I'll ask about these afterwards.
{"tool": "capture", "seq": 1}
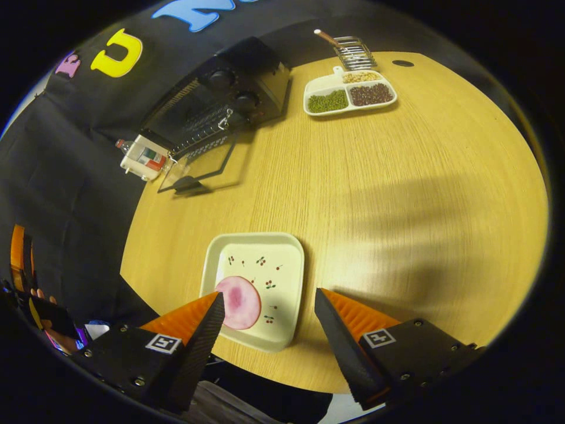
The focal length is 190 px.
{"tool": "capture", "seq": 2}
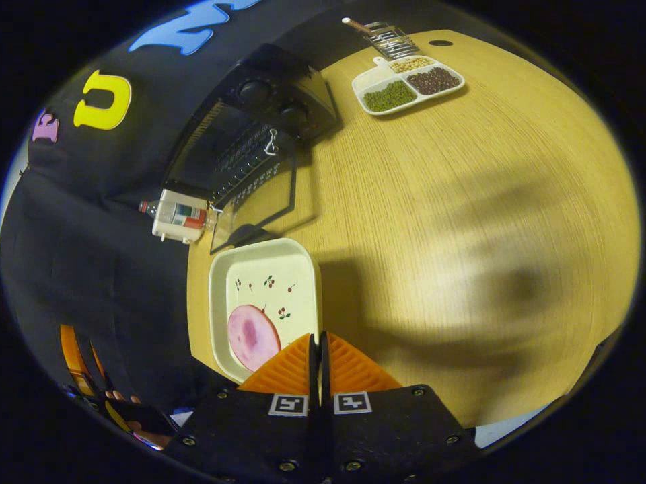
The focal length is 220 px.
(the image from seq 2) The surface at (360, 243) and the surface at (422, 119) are 6.2 in apart.
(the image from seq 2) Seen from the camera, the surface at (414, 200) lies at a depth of 6.4 in.
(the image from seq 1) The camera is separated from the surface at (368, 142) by 8.7 in.
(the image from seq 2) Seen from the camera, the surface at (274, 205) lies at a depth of 10.6 in.
